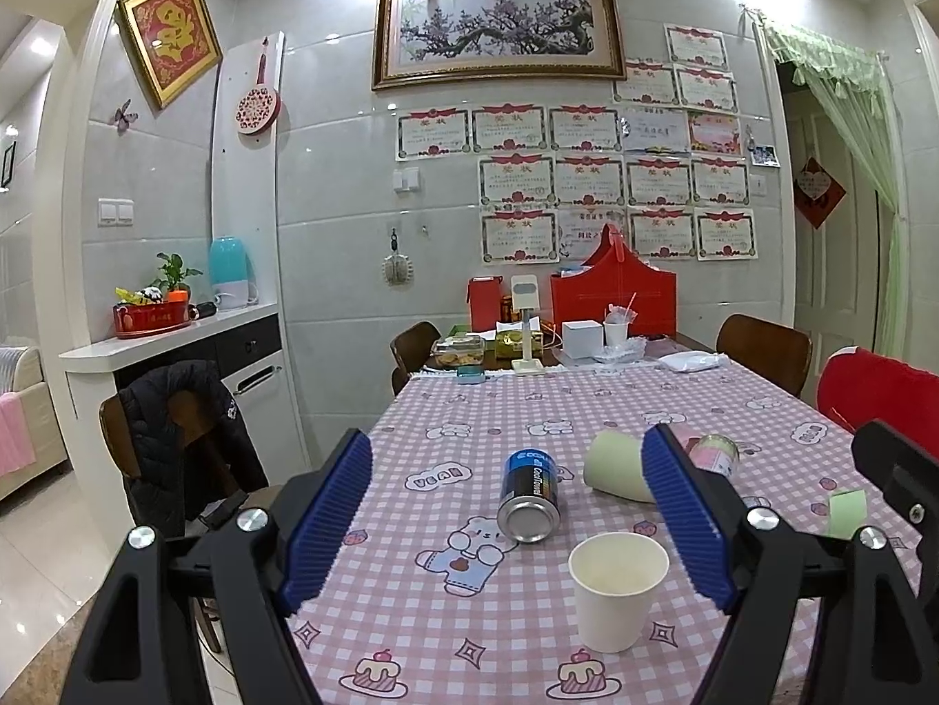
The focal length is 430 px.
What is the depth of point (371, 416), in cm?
166.1
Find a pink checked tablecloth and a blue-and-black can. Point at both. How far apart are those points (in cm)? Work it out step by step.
Pink checked tablecloth: at (501, 639), depth: about 28.6 cm
Blue-and-black can: at (531, 494), depth: about 41.3 cm
Difference in the image plane: about 9.4 cm
Depth difference = 41.3 - 28.6 = 12.7 cm
Distance = sqrt(difference in the image plane^2 + depth difference^2) = sqrt(9.4^2 + 12.7^2) = 15.8 cm
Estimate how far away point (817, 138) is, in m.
1.870
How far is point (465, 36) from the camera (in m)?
1.402
